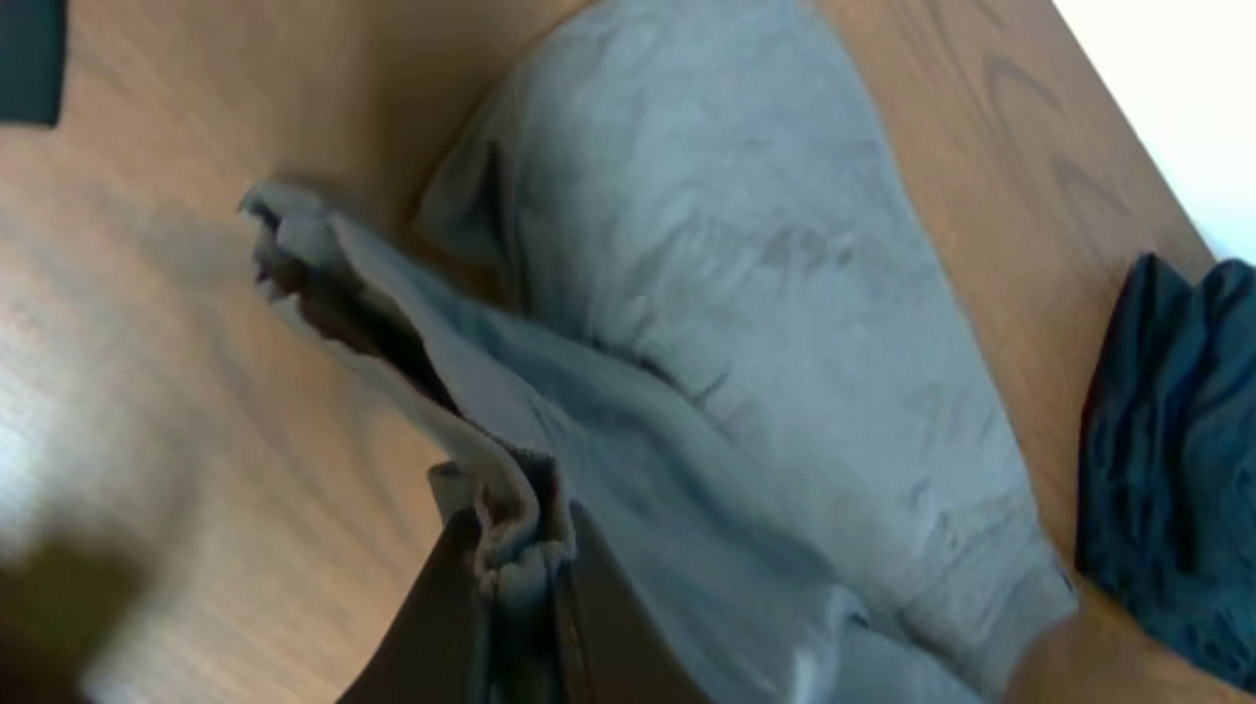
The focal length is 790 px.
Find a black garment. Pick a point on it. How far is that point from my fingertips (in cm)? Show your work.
Where the fingertips would meet: pixel (513, 547), depth ~ 9.5 cm
Black garment: pixel (1186, 428), depth ~ 55.5 cm
Ahead = object depth - fingertip depth = 55.5 - 9.5 = 46.0 cm
Right of the fingertips ~ 47.4 cm
Down from the fingertips ~ 8.0 cm
Distance = sqrt(ahead**2 + right**2 + down**2) = sqrt(46.0**2 + 47.4**2 + 8.0**2) = 66.5 cm
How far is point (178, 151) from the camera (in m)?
0.318
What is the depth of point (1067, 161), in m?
0.595
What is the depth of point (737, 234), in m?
0.438
